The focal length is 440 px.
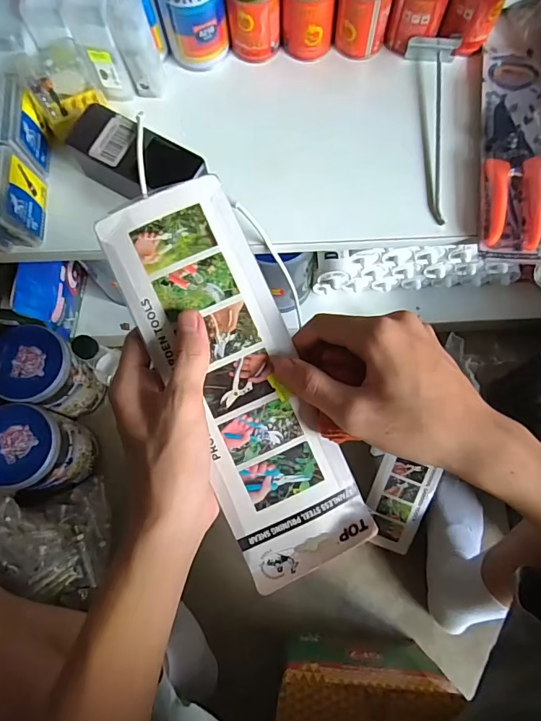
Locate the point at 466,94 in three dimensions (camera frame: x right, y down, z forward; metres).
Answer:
(0.216, -0.291, 0.488)

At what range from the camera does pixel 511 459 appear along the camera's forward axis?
0.229m

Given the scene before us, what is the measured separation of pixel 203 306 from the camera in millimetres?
289

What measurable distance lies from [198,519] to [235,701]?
52.2cm

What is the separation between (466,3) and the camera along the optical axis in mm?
456

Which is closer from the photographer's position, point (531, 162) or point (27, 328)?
point (531, 162)

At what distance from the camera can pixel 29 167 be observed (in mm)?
449

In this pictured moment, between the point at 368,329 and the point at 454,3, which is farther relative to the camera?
the point at 454,3

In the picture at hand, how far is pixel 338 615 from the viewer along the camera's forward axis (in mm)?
651

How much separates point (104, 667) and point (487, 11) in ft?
2.120

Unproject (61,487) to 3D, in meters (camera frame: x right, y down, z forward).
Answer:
(-0.324, 0.200, 0.681)

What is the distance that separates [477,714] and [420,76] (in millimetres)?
639

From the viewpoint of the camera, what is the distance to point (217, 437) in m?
0.287

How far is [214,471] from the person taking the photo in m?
0.287

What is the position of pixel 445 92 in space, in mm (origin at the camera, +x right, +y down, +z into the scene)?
(190, -289, 482)

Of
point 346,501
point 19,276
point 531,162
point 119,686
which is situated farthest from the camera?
point 19,276

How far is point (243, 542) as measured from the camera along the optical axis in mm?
286

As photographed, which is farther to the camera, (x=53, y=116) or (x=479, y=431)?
(x=53, y=116)

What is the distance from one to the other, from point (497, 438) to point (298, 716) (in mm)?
412

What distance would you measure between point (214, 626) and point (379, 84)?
766 millimetres

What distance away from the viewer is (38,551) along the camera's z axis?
1.934 feet

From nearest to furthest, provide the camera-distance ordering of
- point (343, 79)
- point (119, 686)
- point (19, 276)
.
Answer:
1. point (119, 686)
2. point (343, 79)
3. point (19, 276)

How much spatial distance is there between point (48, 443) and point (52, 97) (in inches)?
16.09
